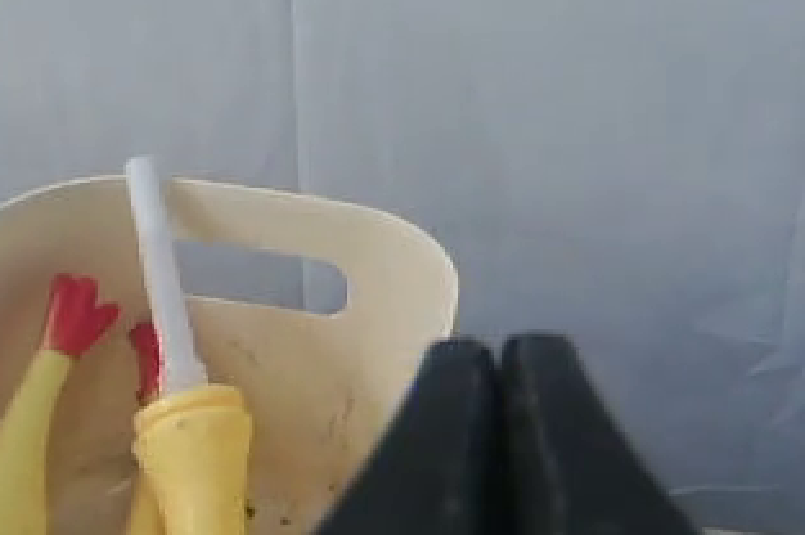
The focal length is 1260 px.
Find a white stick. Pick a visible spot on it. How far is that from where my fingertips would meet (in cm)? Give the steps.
Where the fingertips would meet: at (492, 426), depth ~ 12.0 cm
White stick: at (178, 361), depth ~ 45.2 cm
Ahead = object depth - fingertip depth = 45.2 - 12.0 = 33.2 cm
Right of the fingertips ~ -11.3 cm
Down from the fingertips ~ 6.5 cm
Straight-line distance = sqrt(ahead**2 + right**2 + down**2) = sqrt(33.2**2 + (-11.3)**2 + 6.5**2) = 35.7 cm
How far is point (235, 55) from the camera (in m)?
0.603
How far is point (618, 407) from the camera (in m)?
0.682
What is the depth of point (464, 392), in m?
0.103
